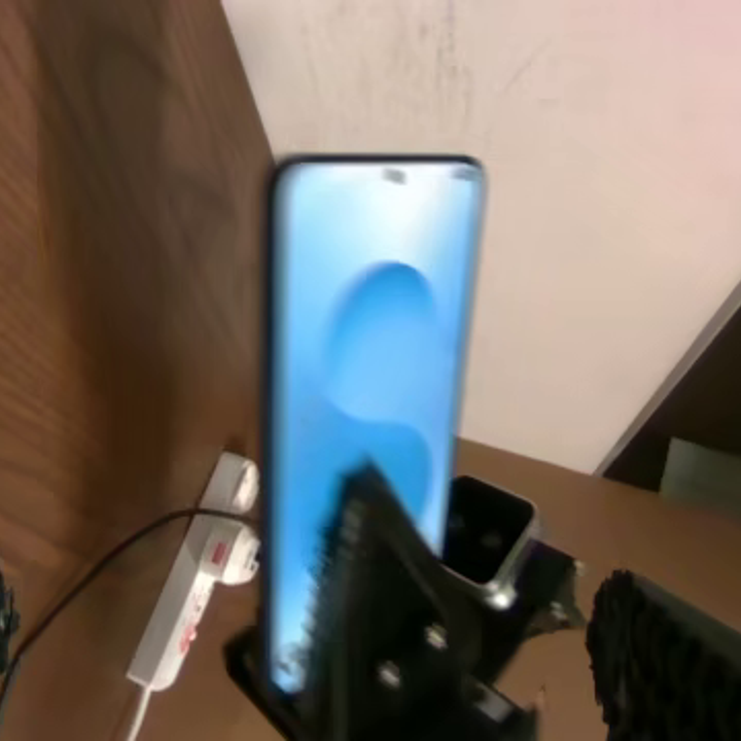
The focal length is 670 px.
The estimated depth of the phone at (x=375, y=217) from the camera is seventeen centimetres.
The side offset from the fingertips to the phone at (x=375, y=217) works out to two centimetres right.
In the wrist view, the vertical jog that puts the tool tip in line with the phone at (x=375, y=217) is three centimetres up.
